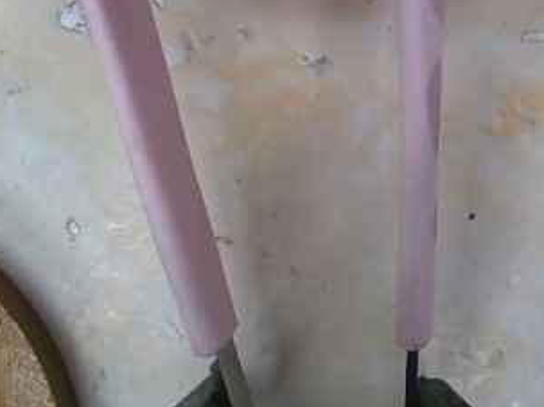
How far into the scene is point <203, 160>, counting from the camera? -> It's about 0.151 metres away.
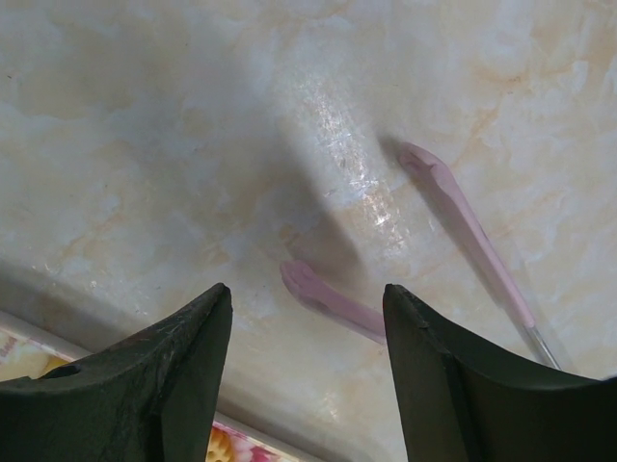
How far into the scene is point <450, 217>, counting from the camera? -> It's about 0.170 metres away.
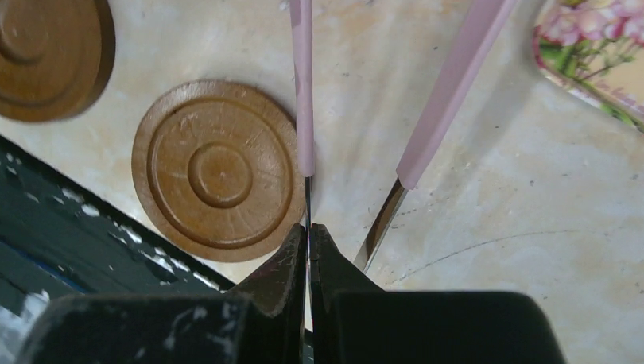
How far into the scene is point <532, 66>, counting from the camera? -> It's about 0.174 metres away.
